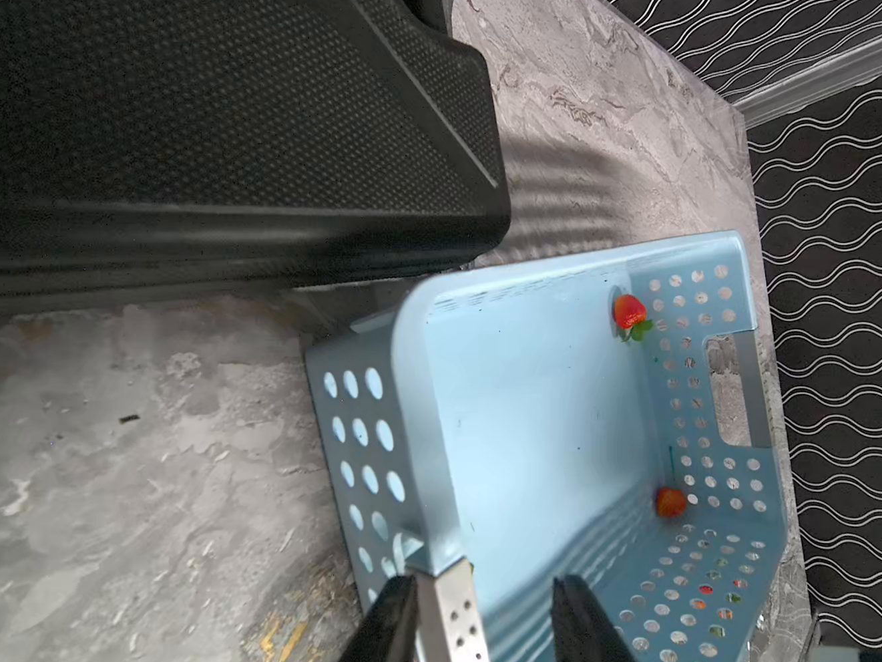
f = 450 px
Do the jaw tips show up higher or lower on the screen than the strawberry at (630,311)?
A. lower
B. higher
A. lower
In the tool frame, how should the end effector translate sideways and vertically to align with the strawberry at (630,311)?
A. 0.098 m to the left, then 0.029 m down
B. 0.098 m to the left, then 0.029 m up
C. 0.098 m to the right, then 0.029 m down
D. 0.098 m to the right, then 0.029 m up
C. 0.098 m to the right, then 0.029 m down
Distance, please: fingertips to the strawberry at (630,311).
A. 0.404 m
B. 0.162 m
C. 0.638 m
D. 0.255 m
D. 0.255 m
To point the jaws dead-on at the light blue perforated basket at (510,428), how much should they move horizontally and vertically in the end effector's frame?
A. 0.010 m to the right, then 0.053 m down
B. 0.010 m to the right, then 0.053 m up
A. 0.010 m to the right, then 0.053 m down
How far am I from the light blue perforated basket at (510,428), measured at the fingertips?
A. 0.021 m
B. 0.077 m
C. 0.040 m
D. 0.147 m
D. 0.147 m
